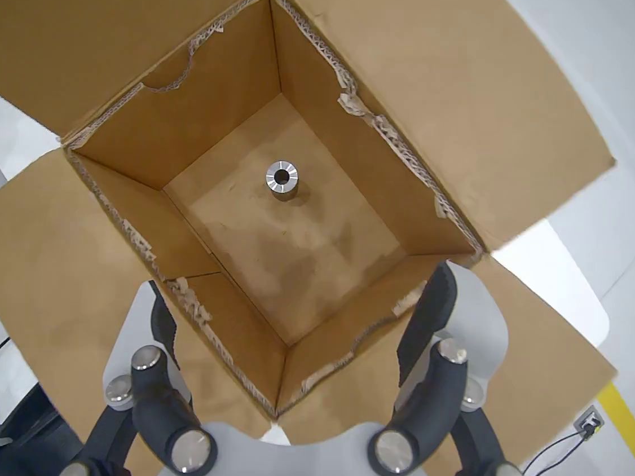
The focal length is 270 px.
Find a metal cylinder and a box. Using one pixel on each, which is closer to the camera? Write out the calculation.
Metal cylinder: pixel (282, 175), depth ≈ 34.1 cm
Box: pixel (430, 128), depth ≈ 21.8 cm
Compare the depths: 21.8 < 34.1
Closer: box
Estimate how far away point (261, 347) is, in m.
0.305
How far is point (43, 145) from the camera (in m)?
0.390
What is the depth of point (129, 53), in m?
0.214
